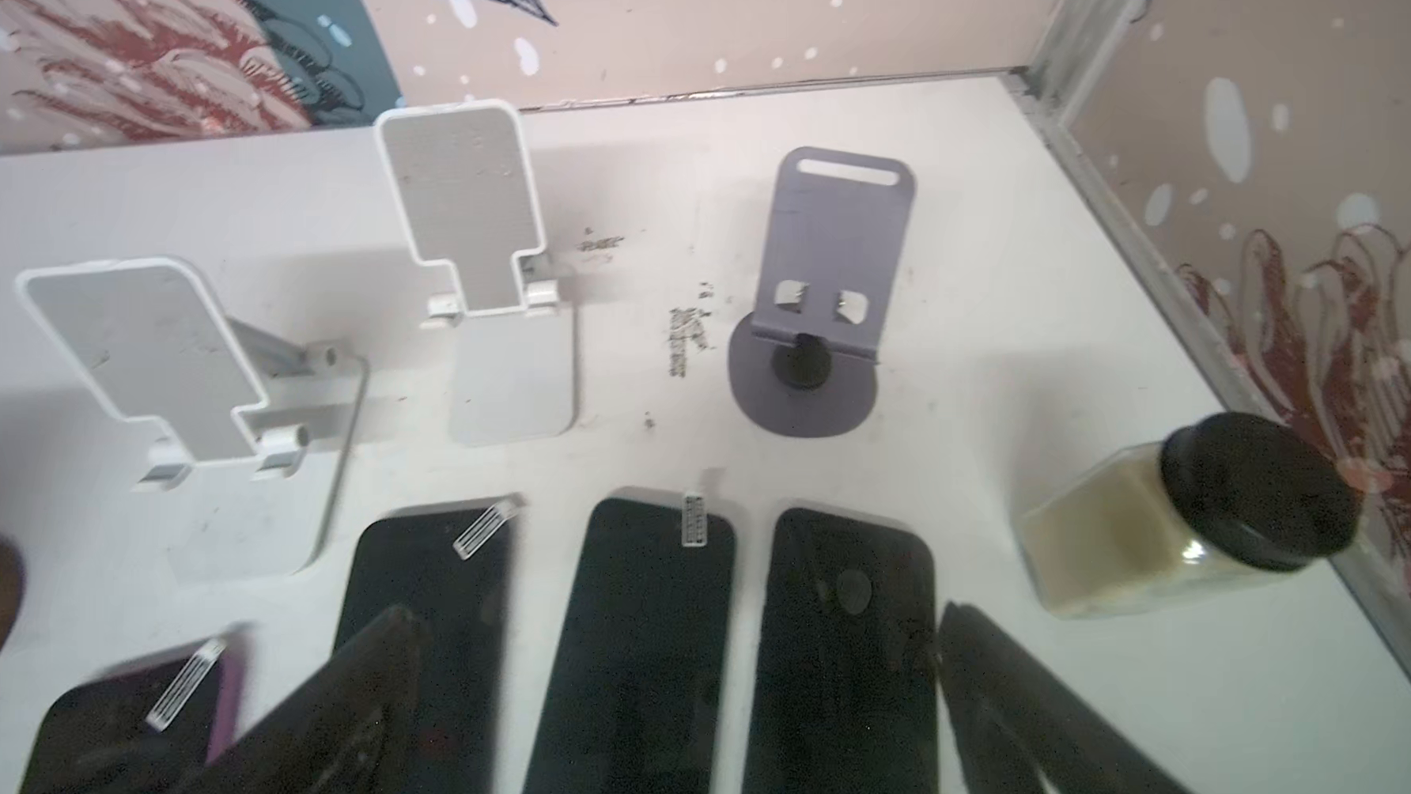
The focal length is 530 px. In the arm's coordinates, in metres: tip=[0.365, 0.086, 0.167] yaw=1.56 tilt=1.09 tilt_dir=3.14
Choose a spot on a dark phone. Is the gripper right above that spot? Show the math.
Dark phone: at (630, 706)
Where the gripper would land: (686, 689)
Error right in the picture ≈ -0.022 m
Error up in the picture ≈ -0.005 m
Picture right, in the arm's axes = (cos(yaw), sin(yaw)) = (cos(1.56), sin(1.56)) = (0.011, 1.000)
Picture up, in the arm's axes = (-sin(yaw), cos(yaw)) = (-1.000, 0.011)
Move = error right × picture right + error up × picture up = -0.022 × (0.011, 1.000) + (-0.005) × (-1.000, 0.011) = (0.005, -0.022) m
New position = tip + move = (0.365, 0.086) + (0.005, -0.022) = (0.370, 0.064) m
Length of the move = √(0.005² + (-0.022)²) = 0.023 m
Lined up (within 0.02 m)? 0.023 ≥ 0.02, so no
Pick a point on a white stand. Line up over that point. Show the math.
White stand: at (251, 403)
Where the gripper would land: (686, 689)
Error right in the picture ≈ -0.186 m
Error up in the picture ≈ 0.098 m
Picture right, in the arm's axes = (cos(yaw), sin(yaw)) = (cos(1.56), sin(1.56)) = (0.011, 1.000)
Picture up, in the arm's axes = (-sin(yaw), cos(yaw)) = (-1.000, 0.011)
Move = error right × picture right + error up × picture up = -0.186 × (0.011, 1.000) + 0.098 × (-1.000, 0.011) = (-0.100, -0.185) m
New position = tip + move = (0.365, 0.086) + (-0.100, -0.185) = (0.265, -0.099) m
Length of the move = √((-0.100)² + (-0.185)²) = 0.210 m
Lined up before the move (within 0.02 m)? 0.210 ≥ 0.02, so no
